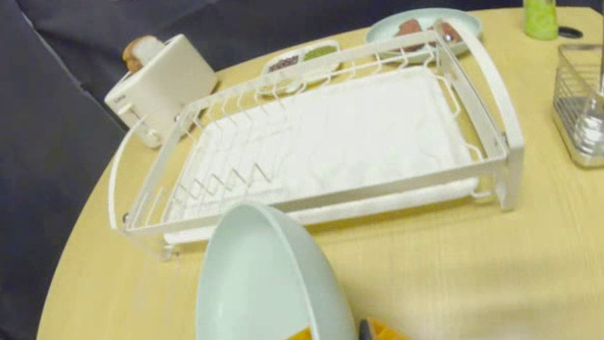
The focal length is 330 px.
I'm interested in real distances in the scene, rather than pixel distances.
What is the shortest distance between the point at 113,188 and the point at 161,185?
196 mm

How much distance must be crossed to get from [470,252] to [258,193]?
9.38 inches

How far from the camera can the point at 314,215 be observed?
0.296m

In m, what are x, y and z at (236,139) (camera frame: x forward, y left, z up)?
(0.476, 0.096, 0.051)

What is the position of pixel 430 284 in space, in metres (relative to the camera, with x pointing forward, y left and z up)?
(0.228, -0.099, -0.103)

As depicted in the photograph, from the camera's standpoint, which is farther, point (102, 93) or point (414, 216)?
point (102, 93)

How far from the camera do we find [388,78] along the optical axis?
0.439 m

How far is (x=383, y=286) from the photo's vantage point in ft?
0.801

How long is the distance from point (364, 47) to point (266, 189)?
246mm

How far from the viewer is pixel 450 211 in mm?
267

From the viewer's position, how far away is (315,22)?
70.6 centimetres

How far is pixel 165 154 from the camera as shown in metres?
0.399

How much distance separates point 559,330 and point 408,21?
0.564 meters

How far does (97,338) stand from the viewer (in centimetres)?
32.8

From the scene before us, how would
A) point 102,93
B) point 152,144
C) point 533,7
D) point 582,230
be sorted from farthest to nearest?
1. point 102,93
2. point 152,144
3. point 533,7
4. point 582,230

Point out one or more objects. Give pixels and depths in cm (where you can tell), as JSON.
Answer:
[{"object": "white dish rack", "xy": [338, 136], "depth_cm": 38.6}, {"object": "pale green plate", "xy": [262, 304]}, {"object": "white toaster", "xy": [160, 88], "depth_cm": 51.4}, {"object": "metal spoon", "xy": [602, 89]}, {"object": "wooden table", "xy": [583, 279], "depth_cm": 16.8}]

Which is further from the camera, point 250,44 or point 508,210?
point 250,44

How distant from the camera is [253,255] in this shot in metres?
0.228
